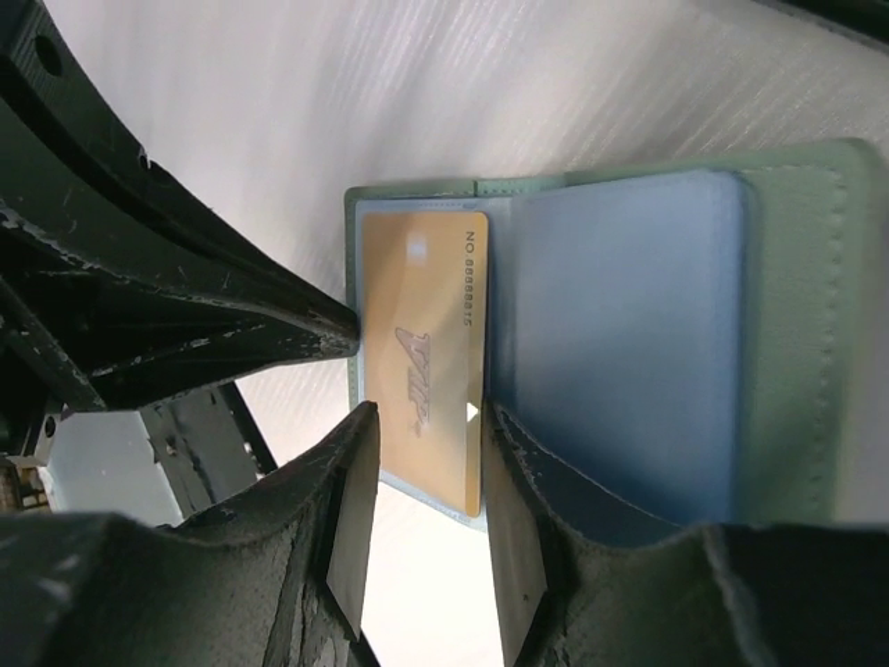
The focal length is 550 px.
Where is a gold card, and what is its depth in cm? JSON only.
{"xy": [424, 260], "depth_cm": 15.7}
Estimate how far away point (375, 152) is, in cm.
17.7
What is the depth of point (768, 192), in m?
0.10
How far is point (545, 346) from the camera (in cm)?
13.2
